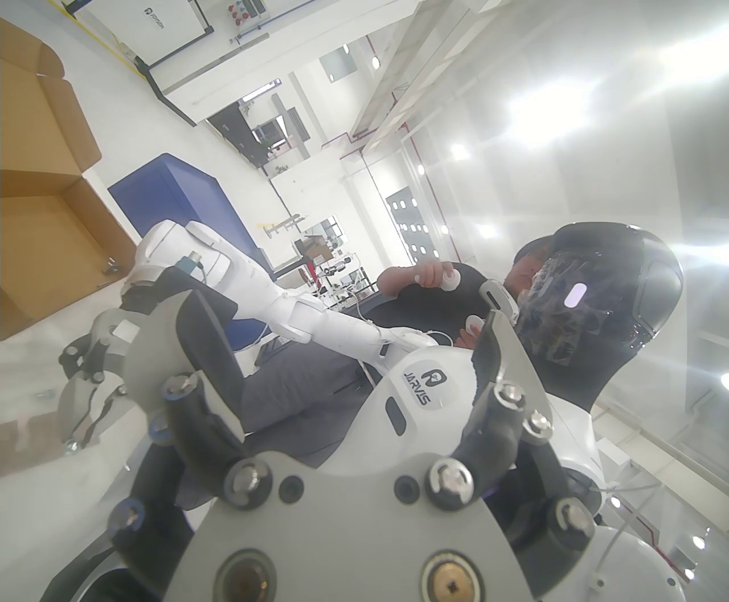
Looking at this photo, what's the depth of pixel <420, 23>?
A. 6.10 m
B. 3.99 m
B
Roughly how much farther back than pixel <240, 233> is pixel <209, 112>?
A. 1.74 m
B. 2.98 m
B
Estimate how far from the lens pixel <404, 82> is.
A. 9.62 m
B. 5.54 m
B
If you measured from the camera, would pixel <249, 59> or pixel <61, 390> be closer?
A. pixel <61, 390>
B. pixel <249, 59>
A
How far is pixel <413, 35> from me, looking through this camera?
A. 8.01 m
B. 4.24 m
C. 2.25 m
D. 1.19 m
B
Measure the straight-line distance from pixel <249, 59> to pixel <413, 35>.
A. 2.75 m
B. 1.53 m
A
